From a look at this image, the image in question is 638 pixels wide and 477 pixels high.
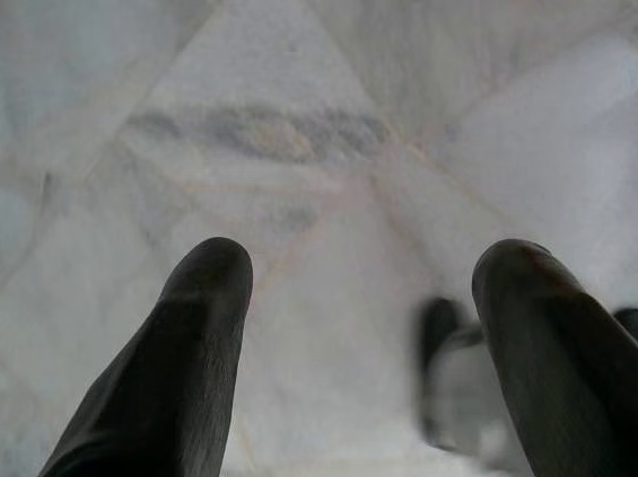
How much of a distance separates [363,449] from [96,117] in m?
0.617

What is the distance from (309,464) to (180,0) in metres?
0.694

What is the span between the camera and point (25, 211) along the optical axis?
70.1cm

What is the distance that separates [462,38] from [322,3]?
0.203m

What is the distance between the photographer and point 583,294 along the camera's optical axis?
7.7 cm

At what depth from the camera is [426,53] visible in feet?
2.084

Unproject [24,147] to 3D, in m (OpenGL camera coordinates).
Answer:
(-0.448, 0.139, -0.706)

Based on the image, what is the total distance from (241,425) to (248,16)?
0.587 m

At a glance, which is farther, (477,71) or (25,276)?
(25,276)

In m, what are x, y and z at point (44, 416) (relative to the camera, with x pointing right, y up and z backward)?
(-0.411, -0.268, -0.686)

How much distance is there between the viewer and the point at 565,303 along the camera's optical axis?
7.2 centimetres

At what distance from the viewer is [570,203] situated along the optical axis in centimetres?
60.3

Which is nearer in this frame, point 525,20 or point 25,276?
point 525,20

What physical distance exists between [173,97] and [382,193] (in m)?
0.335

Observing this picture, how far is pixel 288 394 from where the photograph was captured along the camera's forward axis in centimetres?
63.7

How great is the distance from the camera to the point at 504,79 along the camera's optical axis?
0.621 metres

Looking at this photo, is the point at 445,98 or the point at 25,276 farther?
the point at 25,276

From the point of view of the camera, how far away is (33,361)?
69.2 centimetres

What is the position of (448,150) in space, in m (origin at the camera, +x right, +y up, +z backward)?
(0.176, 0.120, -0.625)

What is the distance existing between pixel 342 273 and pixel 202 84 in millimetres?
341

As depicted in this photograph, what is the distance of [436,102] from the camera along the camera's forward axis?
630mm
